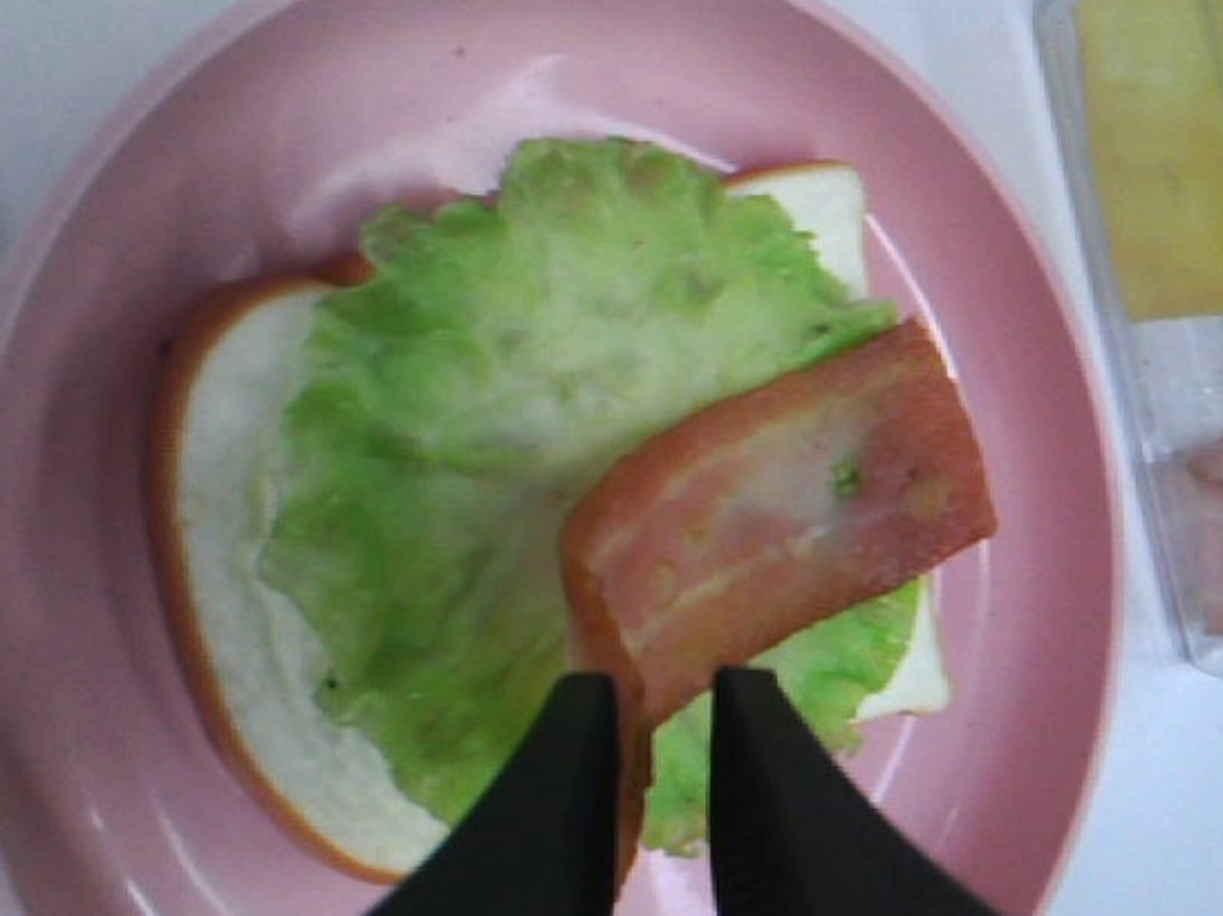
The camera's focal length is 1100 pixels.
quick check: the bacon strip seen at (820, 487) or the plate closer to cam? the plate
How wide does the bacon strip seen at (820, 487) measure (centimeters)? No need to be exact. around 4 centimetres
distance from camera to the lettuce seen at (545, 323) (centimeters)? No need to be exact. around 17 centimetres
Please determine how far apart the plate seen at (153, 899) and the lettuce seen at (545, 323) are. (Unit: centimeters) No need to be exact. around 10 centimetres
